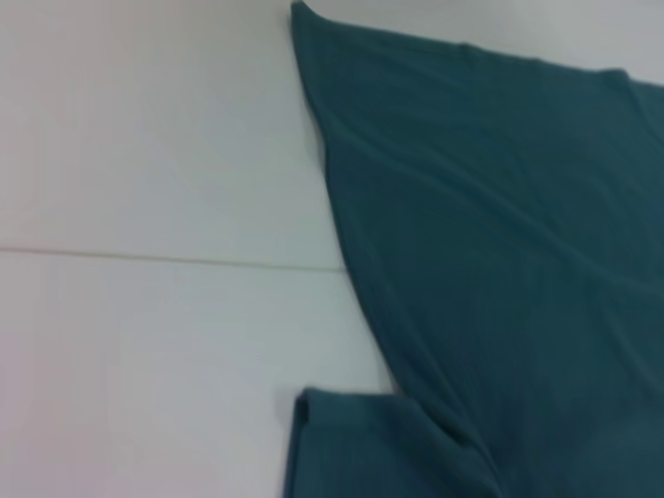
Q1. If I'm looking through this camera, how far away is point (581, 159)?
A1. 55.5 cm

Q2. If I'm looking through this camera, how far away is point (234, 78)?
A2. 50.2 cm

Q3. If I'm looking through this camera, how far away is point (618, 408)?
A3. 36.1 cm

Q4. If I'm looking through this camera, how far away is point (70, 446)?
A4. 26.7 cm

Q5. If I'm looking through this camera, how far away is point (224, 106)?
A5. 47.1 cm

